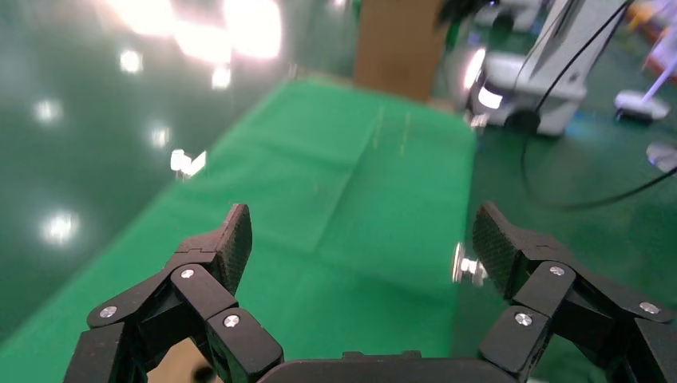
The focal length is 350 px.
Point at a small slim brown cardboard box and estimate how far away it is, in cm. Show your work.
Position in the image: (401, 43)
Opposite edges: (359, 43), (441, 51)
Span in the image = √((441 - 359)² + (51 - 43)²) = 82 px
Actual span ≈ 41.1 cm
Depth = focal length × actual span / span in the image = 350 × 41.1 / 82 = 175.4 cm
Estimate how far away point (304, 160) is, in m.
0.825
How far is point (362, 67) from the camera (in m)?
1.829
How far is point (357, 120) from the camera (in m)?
0.981
